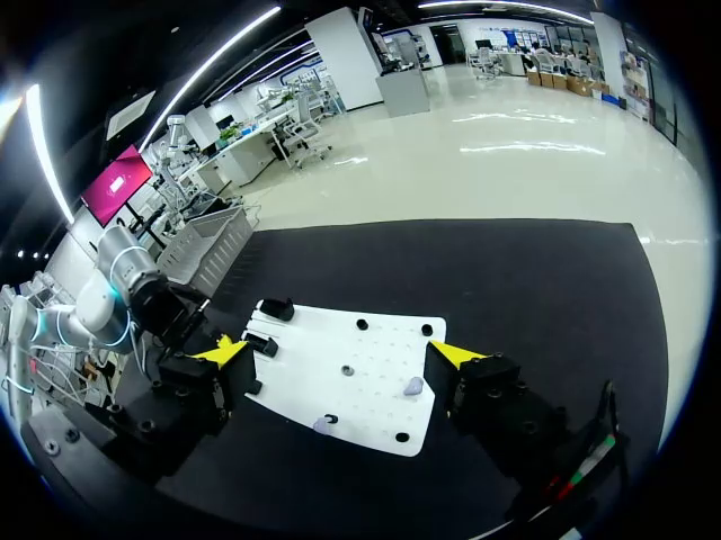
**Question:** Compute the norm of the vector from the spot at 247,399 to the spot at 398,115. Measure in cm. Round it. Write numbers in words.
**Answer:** three hundred ninety-nine centimetres

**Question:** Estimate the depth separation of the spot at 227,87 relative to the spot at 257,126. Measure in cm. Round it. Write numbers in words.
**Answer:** ninety-three centimetres

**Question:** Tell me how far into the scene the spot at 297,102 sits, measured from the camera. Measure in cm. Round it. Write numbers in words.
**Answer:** two hundred fifty-eight centimetres

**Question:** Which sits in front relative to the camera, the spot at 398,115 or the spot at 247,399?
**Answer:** the spot at 247,399

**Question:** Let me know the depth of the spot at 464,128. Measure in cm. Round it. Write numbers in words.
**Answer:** two hundred twenty-four centimetres

